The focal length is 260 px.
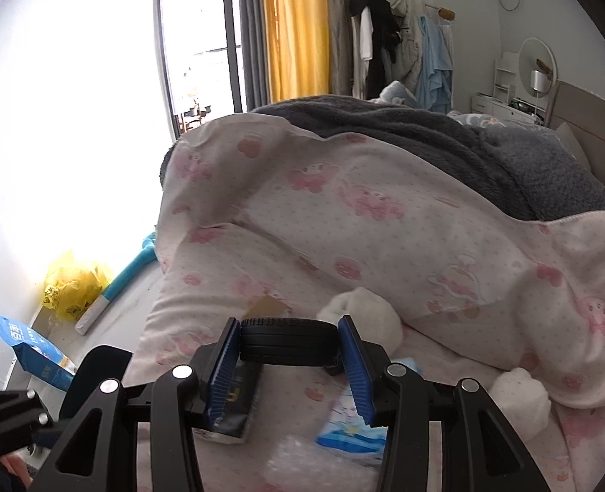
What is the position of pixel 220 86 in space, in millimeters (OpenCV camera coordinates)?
(-937, -1884, 2495)

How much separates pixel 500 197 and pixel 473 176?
42 millimetres

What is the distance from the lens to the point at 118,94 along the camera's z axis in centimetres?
109.8

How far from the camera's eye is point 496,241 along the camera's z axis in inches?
7.21

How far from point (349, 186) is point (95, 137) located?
4.837ft

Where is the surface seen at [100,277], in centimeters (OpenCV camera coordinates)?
(-78.1, 11.7, 76.9)

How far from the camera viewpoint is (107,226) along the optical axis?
113.9 centimetres

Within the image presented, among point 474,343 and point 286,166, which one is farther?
point 286,166

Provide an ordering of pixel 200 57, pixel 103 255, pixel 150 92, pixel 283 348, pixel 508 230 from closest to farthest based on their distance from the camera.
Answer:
pixel 283 348, pixel 508 230, pixel 103 255, pixel 150 92, pixel 200 57

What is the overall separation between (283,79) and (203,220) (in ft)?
5.42

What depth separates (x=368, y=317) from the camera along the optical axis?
0.596ft

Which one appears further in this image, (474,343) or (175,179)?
(175,179)

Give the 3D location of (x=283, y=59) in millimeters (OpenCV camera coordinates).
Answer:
(-114, -1304, 1446)

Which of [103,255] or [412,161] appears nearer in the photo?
[412,161]

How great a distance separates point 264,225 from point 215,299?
0.369 feet

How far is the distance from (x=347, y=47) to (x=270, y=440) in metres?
1.85

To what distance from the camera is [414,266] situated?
0.21 metres

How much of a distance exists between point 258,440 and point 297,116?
1.151ft

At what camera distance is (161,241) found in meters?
0.36

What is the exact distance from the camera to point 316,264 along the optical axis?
273 millimetres

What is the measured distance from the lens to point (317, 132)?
12.19 inches

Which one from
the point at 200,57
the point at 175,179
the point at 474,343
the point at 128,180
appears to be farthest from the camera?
the point at 200,57

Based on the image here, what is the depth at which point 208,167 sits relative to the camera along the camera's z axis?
0.30 meters
